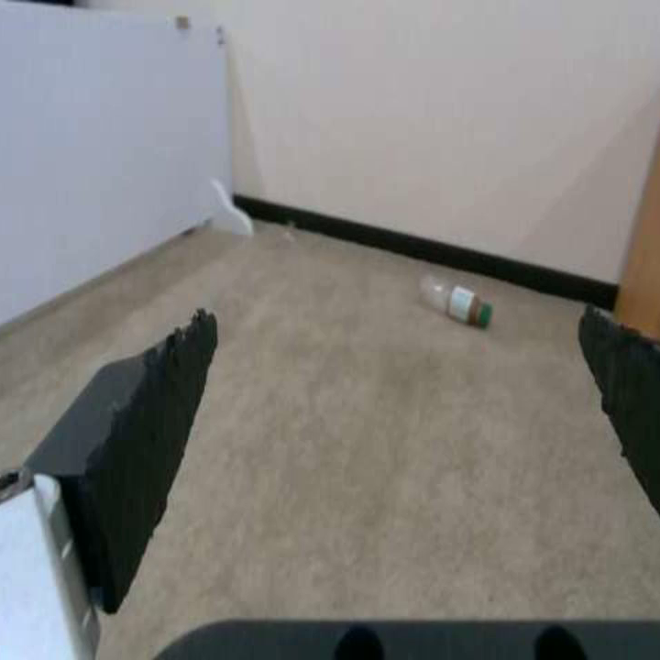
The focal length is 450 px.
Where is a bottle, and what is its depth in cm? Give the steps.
Pixel: (460, 303)
Endpoints: (420, 287), (490, 316)
Size in pixels = sqrt((490 - 420)^2 + (316 - 287)^2) = 76 px
Real size: about 18.0 cm
Distance = focal length * real size / size in pixels = 450 * 18.0 / 76 = 106.6 cm
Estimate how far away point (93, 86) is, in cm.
89.0
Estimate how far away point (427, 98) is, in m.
1.112
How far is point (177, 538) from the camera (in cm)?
53.3
